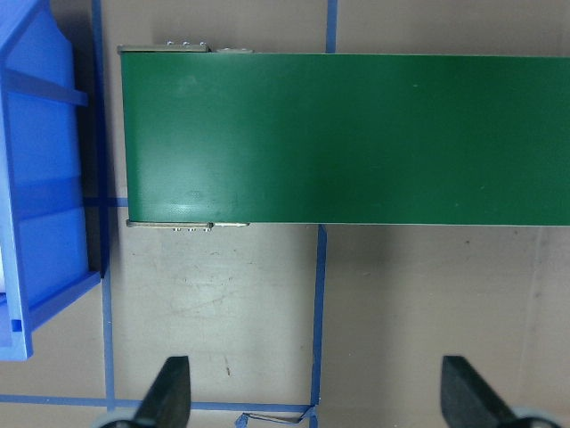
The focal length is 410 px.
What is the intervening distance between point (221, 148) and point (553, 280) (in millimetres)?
393

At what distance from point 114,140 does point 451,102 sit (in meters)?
0.339

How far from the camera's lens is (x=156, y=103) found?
14.44 inches

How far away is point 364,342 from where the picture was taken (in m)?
0.474

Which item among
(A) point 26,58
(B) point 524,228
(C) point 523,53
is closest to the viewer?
(A) point 26,58

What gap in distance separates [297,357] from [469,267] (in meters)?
0.220

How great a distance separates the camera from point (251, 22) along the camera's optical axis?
0.421 m

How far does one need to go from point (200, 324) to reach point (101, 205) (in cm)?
17.2

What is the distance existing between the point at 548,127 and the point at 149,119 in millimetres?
358

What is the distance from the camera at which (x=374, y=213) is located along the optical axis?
1.247ft

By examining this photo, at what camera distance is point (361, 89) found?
1.198ft

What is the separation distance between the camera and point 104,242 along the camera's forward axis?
457 millimetres

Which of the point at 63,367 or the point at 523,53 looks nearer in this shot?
the point at 523,53

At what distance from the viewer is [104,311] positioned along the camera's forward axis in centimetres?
47.0

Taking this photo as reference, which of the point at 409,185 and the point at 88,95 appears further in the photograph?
the point at 88,95

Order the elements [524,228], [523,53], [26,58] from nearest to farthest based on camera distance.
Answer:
[26,58]
[523,53]
[524,228]

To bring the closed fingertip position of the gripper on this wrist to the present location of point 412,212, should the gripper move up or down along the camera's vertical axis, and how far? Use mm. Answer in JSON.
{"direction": "up", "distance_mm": 60}

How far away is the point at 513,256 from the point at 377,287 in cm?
15.5

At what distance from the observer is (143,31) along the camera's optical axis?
1.387 feet

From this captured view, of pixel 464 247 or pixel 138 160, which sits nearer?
pixel 138 160

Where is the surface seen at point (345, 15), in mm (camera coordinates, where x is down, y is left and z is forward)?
(-203, -59, 420)

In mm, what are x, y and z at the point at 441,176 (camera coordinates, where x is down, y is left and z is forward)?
(-36, -140, 376)

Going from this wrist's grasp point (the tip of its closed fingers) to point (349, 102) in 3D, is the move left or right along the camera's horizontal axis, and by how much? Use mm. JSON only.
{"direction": "right", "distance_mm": 43}

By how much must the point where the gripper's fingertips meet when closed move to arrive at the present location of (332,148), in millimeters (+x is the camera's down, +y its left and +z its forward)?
(-118, -29, 213)

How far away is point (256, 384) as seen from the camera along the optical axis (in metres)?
0.482

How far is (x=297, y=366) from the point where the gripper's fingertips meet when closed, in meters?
0.339

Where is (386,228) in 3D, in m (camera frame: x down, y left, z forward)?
(0.014, -0.109, 0.454)
